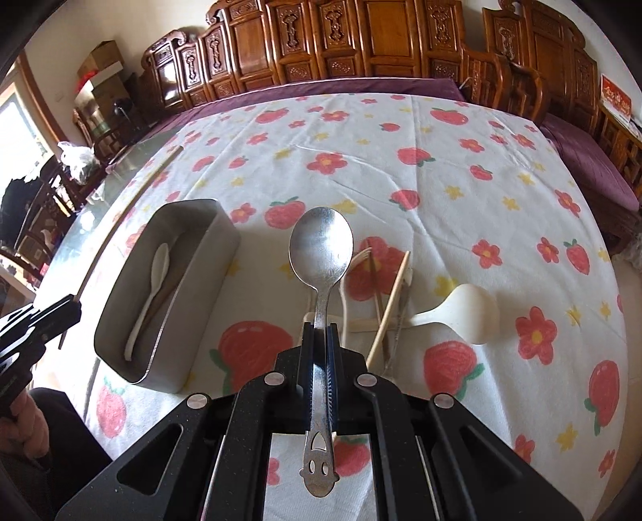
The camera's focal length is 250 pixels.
1. Estimate the distance that separates the white ladle at (466, 313) and the metal spoon at (321, 245). Answer in cm. Roughly is fine.
12
2. How much farther from the viewer is the tray at (201, 281) than the white ladle at (466, 313) in cm? Roughly is fine.
5
3. Compute the depth of the spot at pixel (346, 250) in camera coordinates. Answer in cm. Roughly is fine.
14
